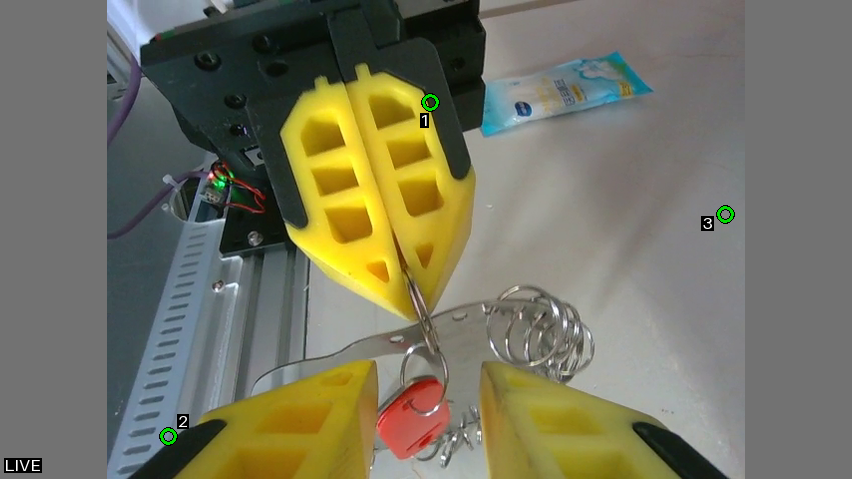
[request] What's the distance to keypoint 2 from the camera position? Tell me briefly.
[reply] It's roughly 26.3 cm from the lens.
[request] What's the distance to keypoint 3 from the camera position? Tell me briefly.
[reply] 31.2 cm or so.
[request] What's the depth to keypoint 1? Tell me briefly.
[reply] Estimated at 10.3 cm.
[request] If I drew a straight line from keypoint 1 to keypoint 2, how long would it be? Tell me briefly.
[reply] I'd say 29.2 cm.
